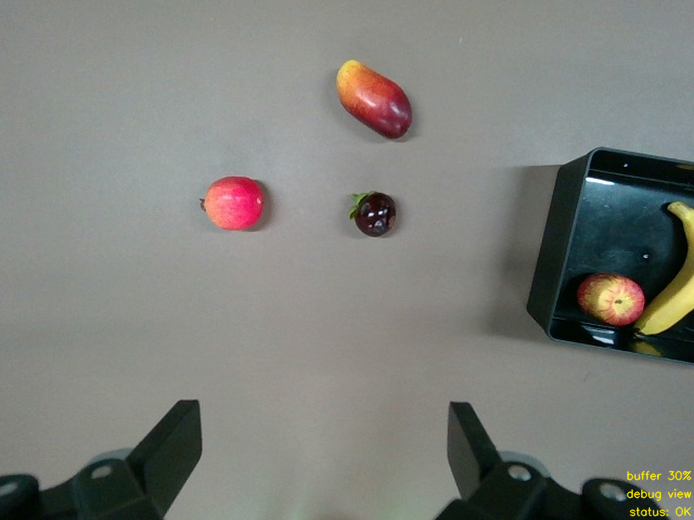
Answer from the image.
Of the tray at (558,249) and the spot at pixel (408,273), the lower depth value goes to the tray at (558,249).
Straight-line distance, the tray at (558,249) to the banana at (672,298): 7.7 inches.
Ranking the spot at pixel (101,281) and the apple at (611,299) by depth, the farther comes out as the spot at pixel (101,281).
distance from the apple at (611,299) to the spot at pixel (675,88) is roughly 12.0 inches
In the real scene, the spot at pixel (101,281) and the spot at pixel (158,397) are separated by 8.2 inches, point to point.
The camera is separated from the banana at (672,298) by 22.7 inches.
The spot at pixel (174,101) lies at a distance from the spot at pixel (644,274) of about 28.9 inches.
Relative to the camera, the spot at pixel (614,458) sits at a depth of 25.6 inches.
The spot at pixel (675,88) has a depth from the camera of 22.5 inches.
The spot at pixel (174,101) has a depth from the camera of 24.0 inches.
